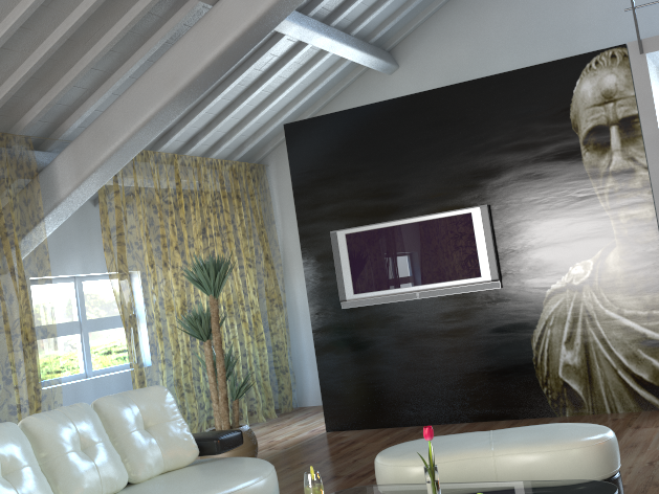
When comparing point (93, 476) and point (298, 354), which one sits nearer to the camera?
point (93, 476)

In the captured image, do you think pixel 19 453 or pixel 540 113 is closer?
pixel 19 453

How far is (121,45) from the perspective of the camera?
6.59 meters

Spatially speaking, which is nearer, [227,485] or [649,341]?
[227,485]

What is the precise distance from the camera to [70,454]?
3.96 metres

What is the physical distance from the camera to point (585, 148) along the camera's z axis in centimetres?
678

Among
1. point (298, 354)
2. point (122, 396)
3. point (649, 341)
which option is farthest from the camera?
point (298, 354)

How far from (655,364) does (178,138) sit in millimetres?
4490

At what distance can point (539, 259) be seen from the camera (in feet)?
22.8

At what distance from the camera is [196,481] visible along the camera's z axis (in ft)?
13.6

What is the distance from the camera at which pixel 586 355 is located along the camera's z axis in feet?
22.3

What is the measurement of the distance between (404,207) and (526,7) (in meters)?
2.59

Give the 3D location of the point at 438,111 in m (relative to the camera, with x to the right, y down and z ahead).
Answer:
(0.85, -1.06, 7.26)

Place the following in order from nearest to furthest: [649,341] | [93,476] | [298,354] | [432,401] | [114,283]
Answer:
[93,476] < [649,341] < [432,401] < [298,354] < [114,283]

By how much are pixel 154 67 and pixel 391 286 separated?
2.51 meters

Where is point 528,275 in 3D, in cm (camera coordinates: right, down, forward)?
(149, 21, 698)

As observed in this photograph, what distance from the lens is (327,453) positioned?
22.0ft

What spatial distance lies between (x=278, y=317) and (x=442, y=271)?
14964 mm

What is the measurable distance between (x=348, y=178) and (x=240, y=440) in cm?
327

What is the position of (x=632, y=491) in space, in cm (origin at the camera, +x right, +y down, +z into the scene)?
(145, 117, 451)

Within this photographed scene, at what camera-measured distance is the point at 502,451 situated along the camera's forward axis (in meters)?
4.18

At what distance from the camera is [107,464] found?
410 cm

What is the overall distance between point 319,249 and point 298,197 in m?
0.48
